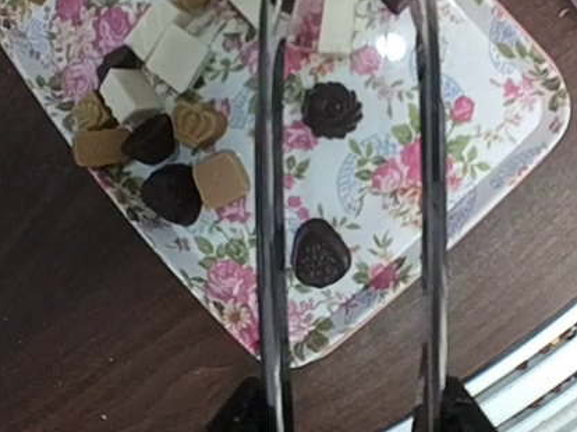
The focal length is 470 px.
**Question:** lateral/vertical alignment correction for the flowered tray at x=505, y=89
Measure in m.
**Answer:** 0.079 meters right; 0.023 meters up

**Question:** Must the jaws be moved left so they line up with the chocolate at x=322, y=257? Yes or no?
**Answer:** Yes

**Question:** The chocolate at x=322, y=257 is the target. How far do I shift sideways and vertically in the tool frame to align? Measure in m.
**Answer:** 0.013 meters left; 0.050 meters down

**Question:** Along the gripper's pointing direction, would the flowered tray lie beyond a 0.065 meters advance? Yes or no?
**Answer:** Yes

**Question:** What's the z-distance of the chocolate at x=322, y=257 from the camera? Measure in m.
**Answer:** 0.223 meters

